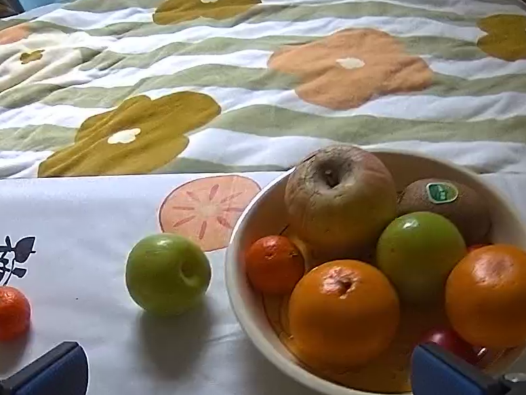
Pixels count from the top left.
**Question:** In pixel coordinates where y counts downward from the top row, which of the mandarin at x=499, y=289 or the kiwi has the smaller y value?
**Answer:** The kiwi

**Question:** Because of the kiwi, which side of the frame is the risky lane, left or right?
**Answer:** Right

**Question:** In a horizontally flipped copy of this photo, which side would the green apple at x=168, y=273 be on compared with the large brownish apple at x=341, y=191, right or left?
**Answer:** Right

**Question:** If this photo were printed on clear film and viewed from the back, would the kiwi be on the left or right of the green apple at x=168, y=273?
**Answer:** Left

**Question:** Suppose the large brownish apple at x=341, y=191 gets carried past the mandarin at x=499, y=289 to its far side. Would it go left or right across the image?
**Answer:** Right

**Question:** To move the mandarin at x=499, y=289 toward the frame edge it is already nearest, should the wrist yaw left or right?
**Answer:** Left

